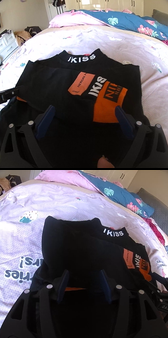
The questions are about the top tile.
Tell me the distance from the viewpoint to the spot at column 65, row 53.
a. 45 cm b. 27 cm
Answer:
b
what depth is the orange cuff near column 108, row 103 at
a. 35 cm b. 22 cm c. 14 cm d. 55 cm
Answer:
c
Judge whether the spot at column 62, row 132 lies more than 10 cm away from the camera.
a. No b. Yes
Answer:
b
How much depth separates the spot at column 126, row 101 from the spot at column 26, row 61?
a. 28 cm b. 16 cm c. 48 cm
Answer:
b
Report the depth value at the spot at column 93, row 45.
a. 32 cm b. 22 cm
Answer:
a
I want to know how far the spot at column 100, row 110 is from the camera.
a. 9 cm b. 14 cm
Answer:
b
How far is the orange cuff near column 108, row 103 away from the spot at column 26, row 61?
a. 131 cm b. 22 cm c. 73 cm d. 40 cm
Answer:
d
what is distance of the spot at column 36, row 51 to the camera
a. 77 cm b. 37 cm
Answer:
b
